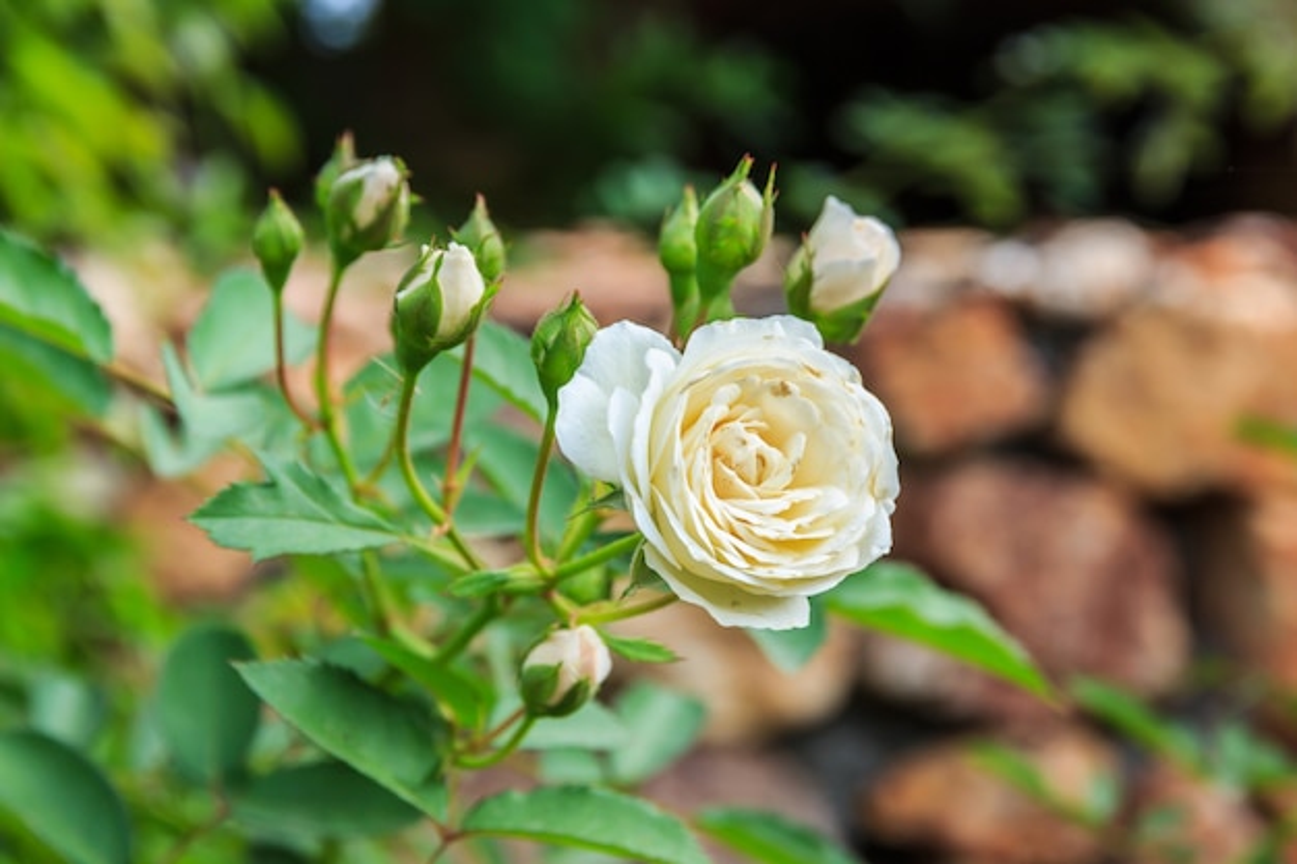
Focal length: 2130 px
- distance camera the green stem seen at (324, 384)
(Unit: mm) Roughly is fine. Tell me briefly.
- 471 mm from the camera.
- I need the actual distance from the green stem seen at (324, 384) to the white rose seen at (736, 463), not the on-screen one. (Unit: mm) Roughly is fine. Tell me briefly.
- Approximately 114 mm.
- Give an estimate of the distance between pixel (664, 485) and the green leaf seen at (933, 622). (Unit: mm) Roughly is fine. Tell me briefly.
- About 130 mm, straight-line.
